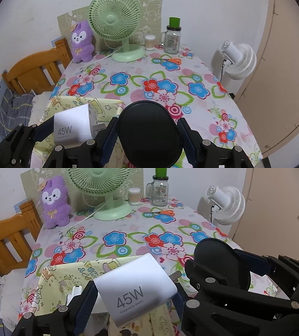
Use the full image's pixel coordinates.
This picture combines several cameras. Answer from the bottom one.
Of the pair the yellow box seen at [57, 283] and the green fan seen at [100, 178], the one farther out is the green fan.
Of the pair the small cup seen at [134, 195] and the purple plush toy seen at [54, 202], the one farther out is the small cup.
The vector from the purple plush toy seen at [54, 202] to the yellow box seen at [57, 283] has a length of 38.0 cm.
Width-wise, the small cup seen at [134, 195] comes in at 6.2 cm.
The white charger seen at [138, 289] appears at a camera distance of 9.7 cm.
